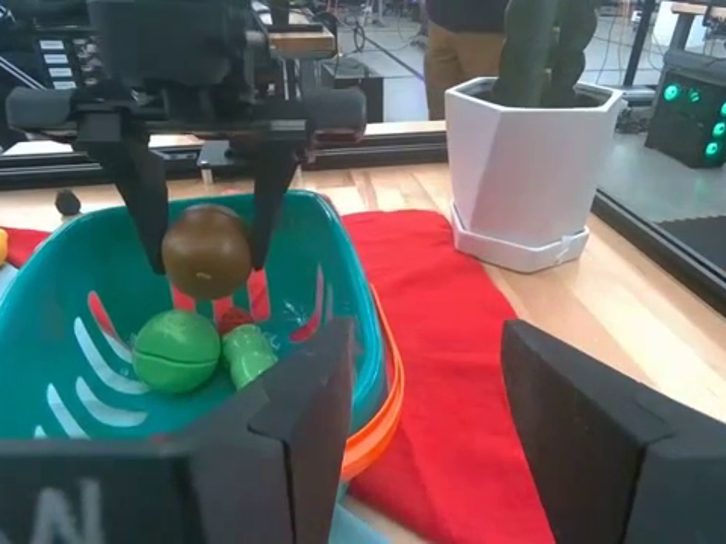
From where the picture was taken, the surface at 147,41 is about 0.206 meters away.
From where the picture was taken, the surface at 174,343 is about 0.289 meters away.
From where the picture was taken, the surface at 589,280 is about 0.416 meters away.
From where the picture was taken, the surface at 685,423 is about 0.064 meters away.
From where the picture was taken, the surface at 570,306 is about 0.387 meters away.
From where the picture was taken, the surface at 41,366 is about 0.241 meters away.
